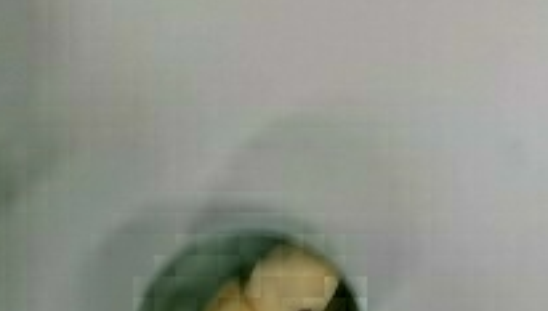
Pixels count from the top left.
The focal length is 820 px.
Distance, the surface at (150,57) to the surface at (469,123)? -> Around 7.5 inches.
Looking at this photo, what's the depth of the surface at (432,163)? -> Around 18.5 inches.
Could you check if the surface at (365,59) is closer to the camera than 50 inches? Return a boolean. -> True
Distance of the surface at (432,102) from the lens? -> Around 18.7 inches.
